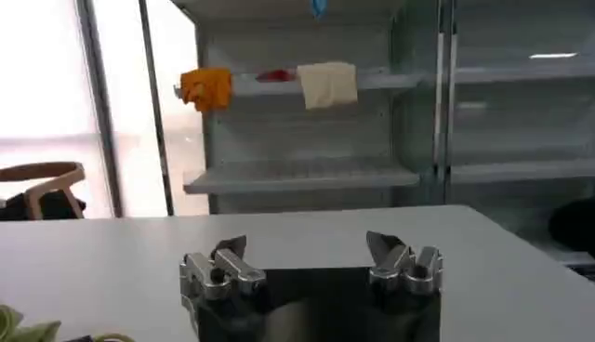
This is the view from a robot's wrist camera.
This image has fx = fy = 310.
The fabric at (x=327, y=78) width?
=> The estimated width of the fabric at (x=327, y=78) is 0.191 metres.
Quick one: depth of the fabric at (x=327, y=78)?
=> The distance between the lens and the fabric at (x=327, y=78) is 1.093 metres.
